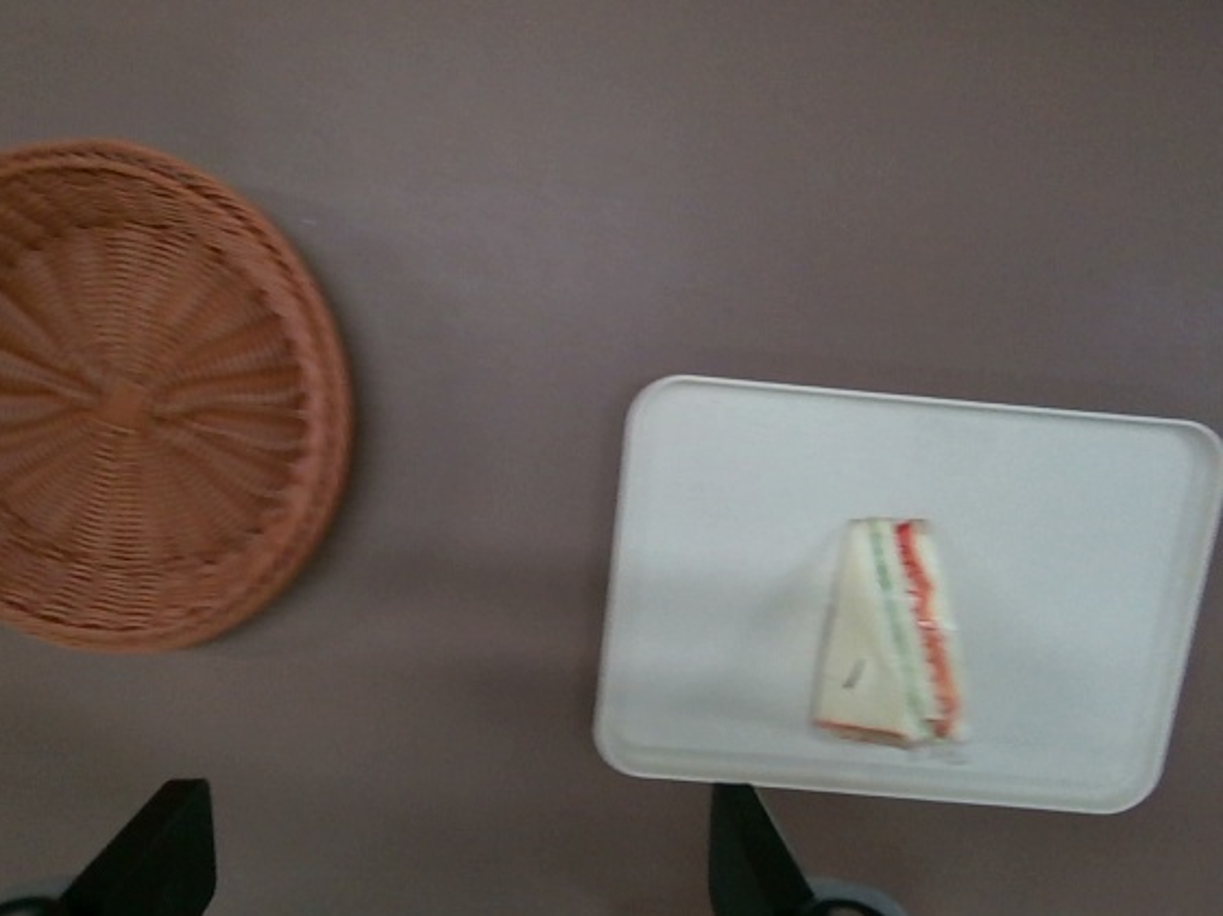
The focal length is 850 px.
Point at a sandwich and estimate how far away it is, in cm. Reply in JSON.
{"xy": [890, 637], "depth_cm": 55.4}
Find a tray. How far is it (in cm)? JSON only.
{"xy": [700, 640], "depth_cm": 55.6}
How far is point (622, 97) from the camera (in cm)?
50.3
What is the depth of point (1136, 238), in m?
0.511
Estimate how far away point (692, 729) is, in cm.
56.7
